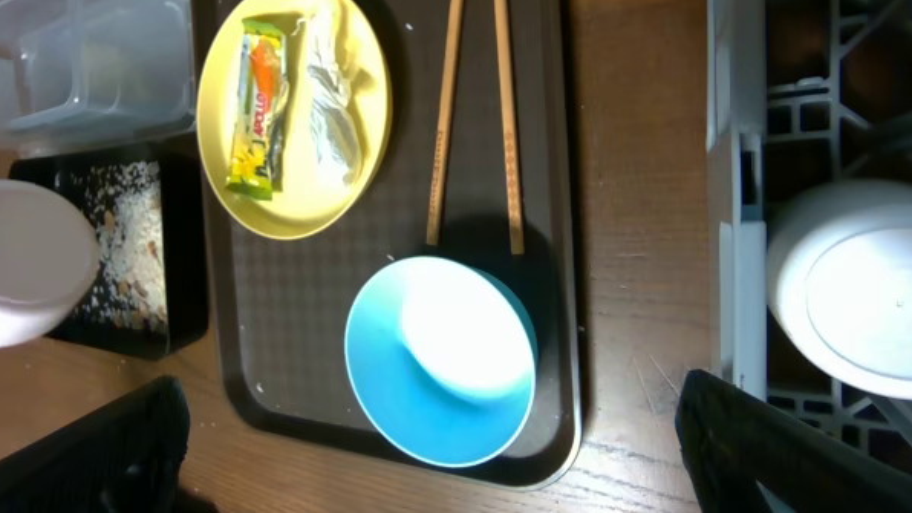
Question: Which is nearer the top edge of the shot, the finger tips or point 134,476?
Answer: The finger tips are nearer the top of the shot than point 134,476.

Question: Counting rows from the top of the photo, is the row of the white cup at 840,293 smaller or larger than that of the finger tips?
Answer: The row number is smaller for the white cup at 840,293.

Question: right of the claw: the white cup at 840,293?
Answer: yes

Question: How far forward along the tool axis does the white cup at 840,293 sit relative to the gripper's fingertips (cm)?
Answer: Looks like 5.5cm.

